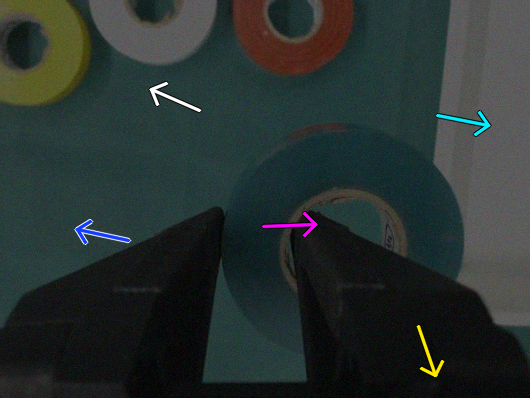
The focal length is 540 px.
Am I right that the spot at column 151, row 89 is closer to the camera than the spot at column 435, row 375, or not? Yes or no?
no
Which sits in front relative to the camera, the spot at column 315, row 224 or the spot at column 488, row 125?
spot at column 315, row 224
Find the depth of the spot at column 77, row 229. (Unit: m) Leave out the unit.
0.356
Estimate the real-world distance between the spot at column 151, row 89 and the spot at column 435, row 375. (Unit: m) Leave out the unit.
0.304
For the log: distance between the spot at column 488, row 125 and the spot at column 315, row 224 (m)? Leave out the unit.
0.271
